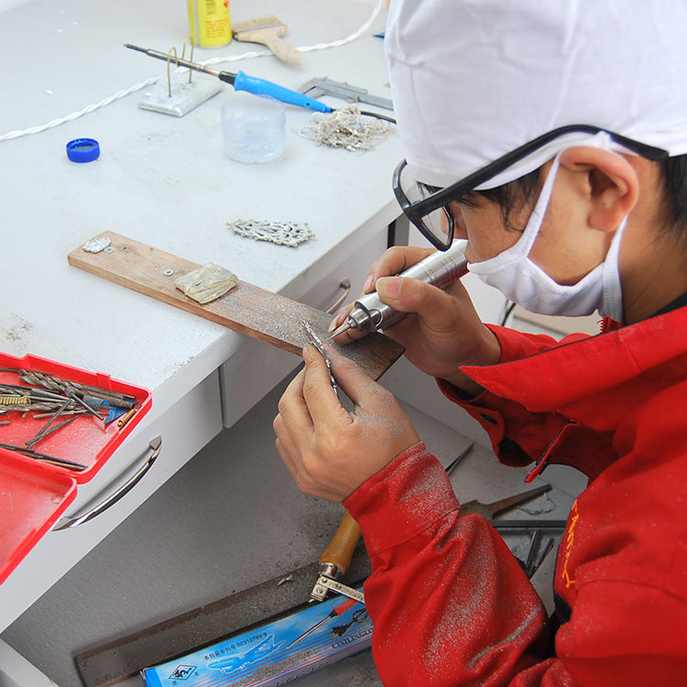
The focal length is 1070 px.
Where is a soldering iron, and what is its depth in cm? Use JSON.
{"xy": [242, 81], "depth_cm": 95.5}
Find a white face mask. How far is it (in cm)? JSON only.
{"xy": [541, 285], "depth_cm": 66.2}
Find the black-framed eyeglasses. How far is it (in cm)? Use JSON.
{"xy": [437, 201], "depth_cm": 63.1}
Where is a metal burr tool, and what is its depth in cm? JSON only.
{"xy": [421, 271], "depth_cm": 76.2}
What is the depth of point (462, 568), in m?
0.660
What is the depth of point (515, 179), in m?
0.608
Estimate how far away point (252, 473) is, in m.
0.942
